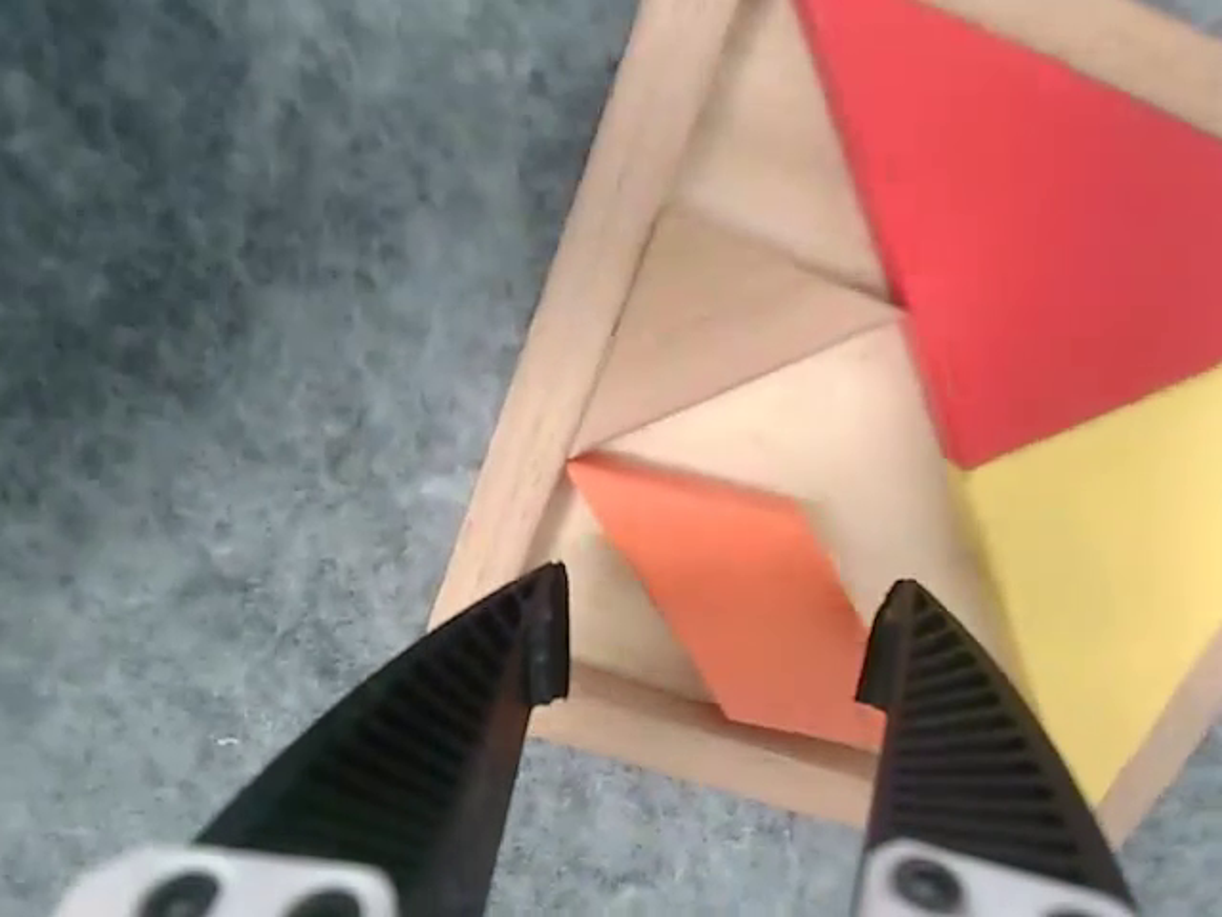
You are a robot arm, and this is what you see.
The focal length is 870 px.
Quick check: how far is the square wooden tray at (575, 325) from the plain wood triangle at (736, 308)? 22 mm.
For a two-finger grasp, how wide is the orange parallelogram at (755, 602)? 25 mm.
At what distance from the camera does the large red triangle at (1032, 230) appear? 111 mm.
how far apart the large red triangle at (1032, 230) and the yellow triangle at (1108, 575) 52 mm.
